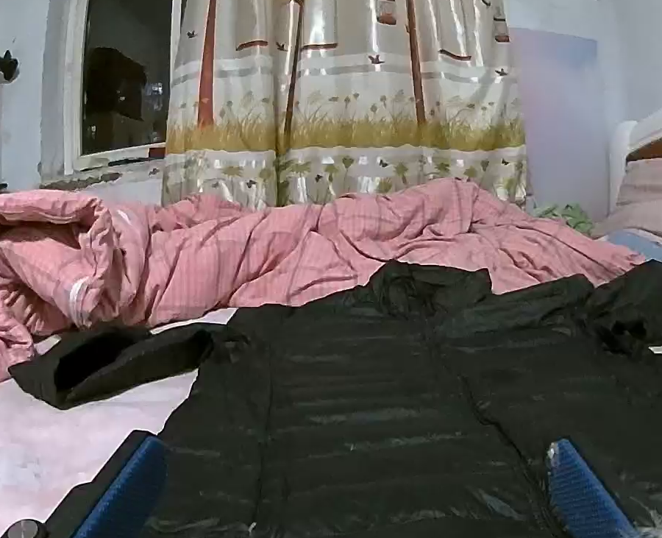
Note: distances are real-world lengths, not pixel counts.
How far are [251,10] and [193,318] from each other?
101.4cm

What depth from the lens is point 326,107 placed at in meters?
1.346

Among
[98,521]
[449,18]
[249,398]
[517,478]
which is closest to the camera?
[98,521]

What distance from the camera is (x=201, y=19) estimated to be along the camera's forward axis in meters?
1.274

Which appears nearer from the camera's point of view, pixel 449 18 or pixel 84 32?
pixel 449 18

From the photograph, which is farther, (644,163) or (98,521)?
(644,163)

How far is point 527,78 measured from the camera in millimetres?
1423

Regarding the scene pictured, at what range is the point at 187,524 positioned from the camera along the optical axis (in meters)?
0.231

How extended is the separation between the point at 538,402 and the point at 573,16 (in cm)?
170.0

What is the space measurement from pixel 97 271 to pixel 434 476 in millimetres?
508

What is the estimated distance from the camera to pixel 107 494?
75mm

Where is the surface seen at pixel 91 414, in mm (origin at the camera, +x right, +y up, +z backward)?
(-245, -142, -395)

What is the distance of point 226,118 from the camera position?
4.262 feet

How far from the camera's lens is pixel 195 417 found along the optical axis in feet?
1.232

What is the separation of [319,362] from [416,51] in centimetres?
124.5

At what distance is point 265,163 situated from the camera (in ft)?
4.399

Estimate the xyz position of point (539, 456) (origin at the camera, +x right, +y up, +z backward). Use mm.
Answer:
(140, -124, -261)

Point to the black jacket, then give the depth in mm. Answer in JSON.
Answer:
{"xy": [394, 475], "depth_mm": 261}
